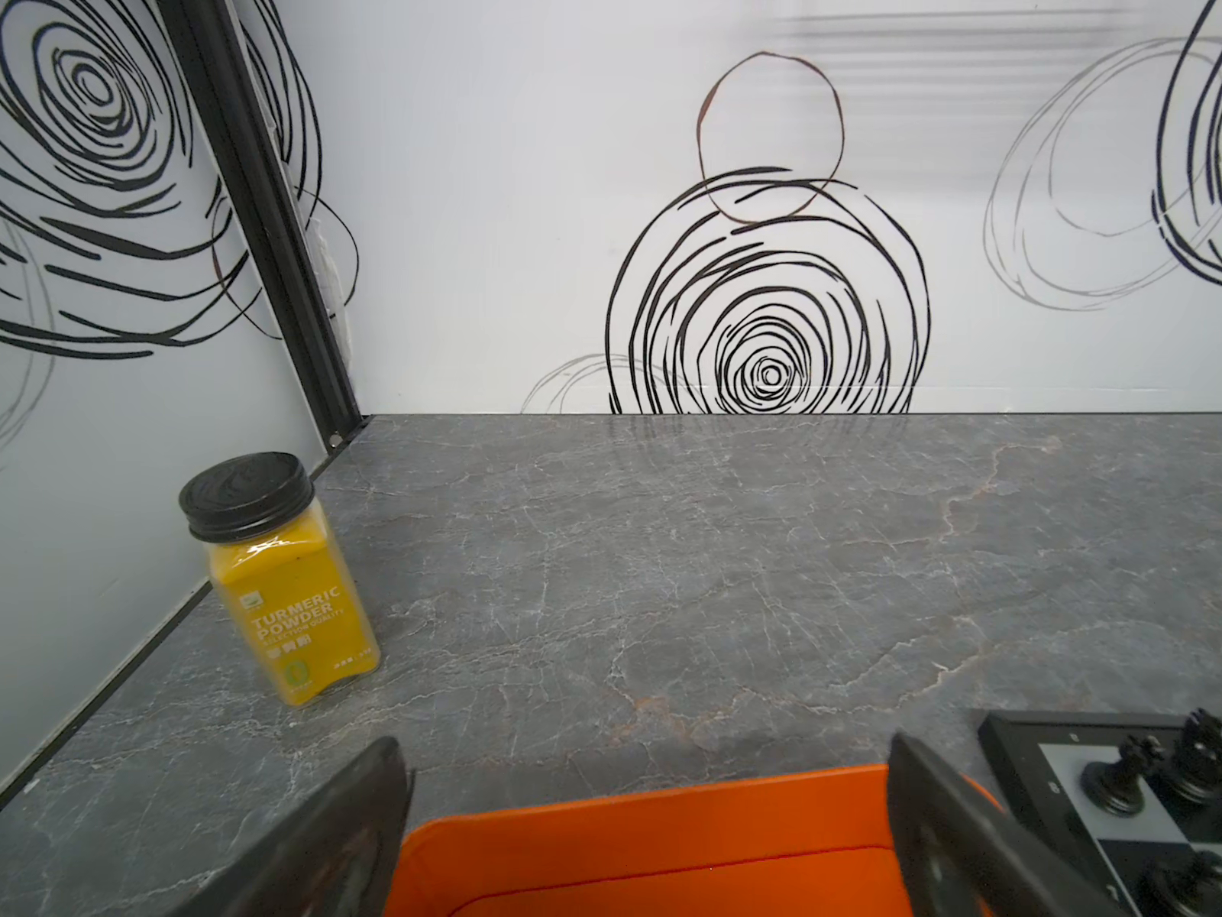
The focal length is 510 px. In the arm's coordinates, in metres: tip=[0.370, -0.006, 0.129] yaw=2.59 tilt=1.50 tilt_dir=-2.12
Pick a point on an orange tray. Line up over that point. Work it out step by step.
Orange tray: at (778, 845)
Where the gripper would land: below the picture
Offset right in the picture: about 0.046 m
Offset up in the picture: about 0.036 m
Picture right, in the arm's axes = (cos(yaw), sin(yaw)) = (cos(2.59), sin(2.59)) = (-0.852, 0.524)
Picture up, in the arm's axes = (-sin(yaw), cos(yaw)) = (-0.524, -0.852)
Move = offset right * picture right + offset up * picture up = 0.046 * (-0.852, 0.524) + 0.036 * (-0.524, -0.852) = (-0.058, -0.007) m
New position = tip + move = (0.370, -0.006) + (-0.058, -0.007) = (0.312, -0.013) m
Length of the move = sqrt((-0.058)^2 + (-0.007)^2) = 0.058 m
Lined up to begin with (within 0.02 m)? 0.058 >= 0.02, so no
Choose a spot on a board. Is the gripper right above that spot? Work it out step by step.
Board: at (1038, 746)
Where the gripper would land: below the picture
Offset right in the picture: about 0.158 m
Offset up in the picture: about 0.067 m
Picture right, in the arm's axes = (cos(yaw), sin(yaw)) = (cos(2.59), sin(2.59)) = (-0.852, 0.524)
Picture up, in the arm's axes = (-sin(yaw), cos(yaw)) = (-0.524, -0.852)
Move = offset right * picture right + offset up * picture up = 0.158 * (-0.852, 0.524) + 0.067 * (-0.524, -0.852) = (-0.170, 0.026) m
New position = tip + move = (0.370, -0.006) + (-0.170, 0.026) = (0.200, 0.020) m
Length of the move = sqrt((-0.170)^2 + 0.026^2) = 0.172 m
Lined up (within 0.02 m)? 0.172 >= 0.02, so no
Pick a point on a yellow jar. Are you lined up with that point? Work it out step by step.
Yellow jar: at (253, 510)
Where the gripper would land: below the picture
Offset right in the picture: about -0.151 m
Offset up in the picture: about 0.109 m
Picture right, in the arm's axes = (cos(yaw), sin(yaw)) = (cos(2.59), sin(2.59)) = (-0.852, 0.524)
Picture up, in the arm's axes = (-sin(yaw), cos(yaw)) = (-0.524, -0.852)
Move = offset right * picture right + offset up * picture up = -0.151 * (-0.852, 0.524) + 0.109 * (-0.524, -0.852) = (0.072, -0.172) m
New position = tip + move = (0.370, -0.006) + (0.072, -0.172) = (0.442, -0.178) m
Length of the move = sqrt(0.072^2 + (-0.172)^2) = 0.186 m
Lined up (within 0.02 m)? 0.186 >= 0.02, so no
